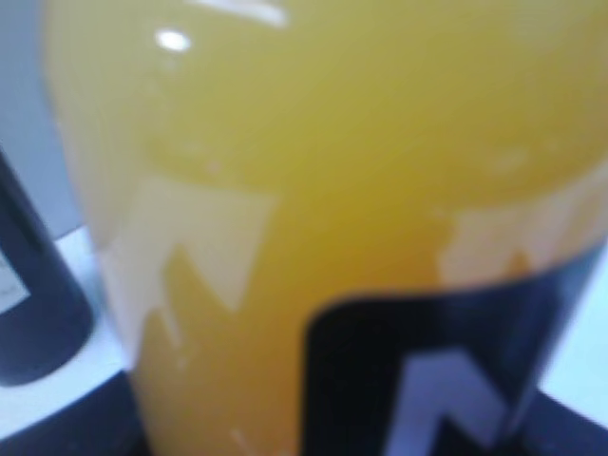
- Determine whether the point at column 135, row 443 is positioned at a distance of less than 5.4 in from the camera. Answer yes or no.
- yes
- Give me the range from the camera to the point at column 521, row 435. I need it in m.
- Maybe 0.066 m.
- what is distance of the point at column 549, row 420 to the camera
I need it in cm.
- I'd say 7.0 cm.
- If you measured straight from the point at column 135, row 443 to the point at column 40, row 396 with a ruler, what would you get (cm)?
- Approximately 17.3 cm.
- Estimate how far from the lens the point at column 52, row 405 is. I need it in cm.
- 20.2 cm or so.
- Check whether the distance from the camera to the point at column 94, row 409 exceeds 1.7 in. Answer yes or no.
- yes
